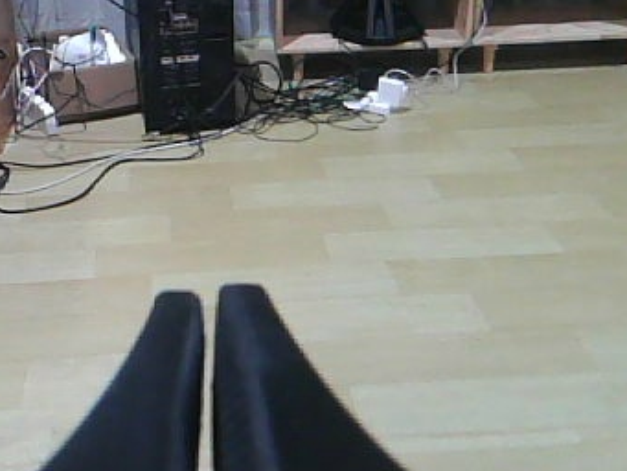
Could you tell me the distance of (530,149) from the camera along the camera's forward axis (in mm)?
2380

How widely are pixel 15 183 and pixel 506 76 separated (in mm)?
1516

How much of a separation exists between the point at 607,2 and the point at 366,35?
90.4 cm

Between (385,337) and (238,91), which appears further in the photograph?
(238,91)

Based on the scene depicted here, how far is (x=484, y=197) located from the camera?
2.15 metres

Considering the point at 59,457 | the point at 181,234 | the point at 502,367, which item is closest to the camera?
the point at 59,457

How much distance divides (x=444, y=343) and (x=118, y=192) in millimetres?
868

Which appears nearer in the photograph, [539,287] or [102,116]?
[539,287]

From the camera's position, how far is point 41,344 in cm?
163.1

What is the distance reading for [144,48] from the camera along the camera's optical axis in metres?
2.28

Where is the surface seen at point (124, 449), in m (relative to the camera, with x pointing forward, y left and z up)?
(0.081, 0.017, -0.019)

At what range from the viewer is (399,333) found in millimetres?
1699

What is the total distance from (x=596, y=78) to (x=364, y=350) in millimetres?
1544

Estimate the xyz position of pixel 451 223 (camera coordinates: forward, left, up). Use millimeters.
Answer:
(2047, -296, 28)

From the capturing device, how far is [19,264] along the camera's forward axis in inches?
72.97

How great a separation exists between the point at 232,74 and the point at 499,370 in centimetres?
112.3

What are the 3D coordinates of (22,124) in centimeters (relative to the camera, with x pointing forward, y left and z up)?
(242.1, 79.6, 30.0)

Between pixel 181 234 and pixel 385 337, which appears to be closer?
pixel 385 337

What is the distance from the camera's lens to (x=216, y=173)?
7.280 feet

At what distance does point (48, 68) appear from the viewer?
244.7 cm

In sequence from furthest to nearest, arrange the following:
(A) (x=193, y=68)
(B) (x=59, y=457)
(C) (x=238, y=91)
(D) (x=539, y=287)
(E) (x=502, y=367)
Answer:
(C) (x=238, y=91) > (A) (x=193, y=68) > (D) (x=539, y=287) > (E) (x=502, y=367) > (B) (x=59, y=457)

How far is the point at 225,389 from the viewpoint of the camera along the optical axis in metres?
0.10

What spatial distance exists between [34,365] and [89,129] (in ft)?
3.28
